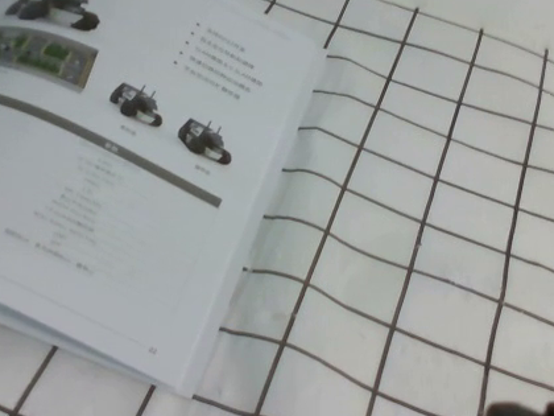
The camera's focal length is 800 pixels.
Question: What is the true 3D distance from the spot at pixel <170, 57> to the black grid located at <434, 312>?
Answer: 21.3 cm.

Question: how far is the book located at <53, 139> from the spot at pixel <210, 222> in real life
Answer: 9.2 cm.

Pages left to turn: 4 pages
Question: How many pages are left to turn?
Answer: 4 pages

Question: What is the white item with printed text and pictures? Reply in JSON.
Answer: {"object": "book"}

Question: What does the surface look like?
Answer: It is a white surface crossed by a grid of dark lines.

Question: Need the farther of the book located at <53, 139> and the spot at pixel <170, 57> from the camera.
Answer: The spot at pixel <170, 57>.

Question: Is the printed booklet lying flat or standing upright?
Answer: It is lying flat.

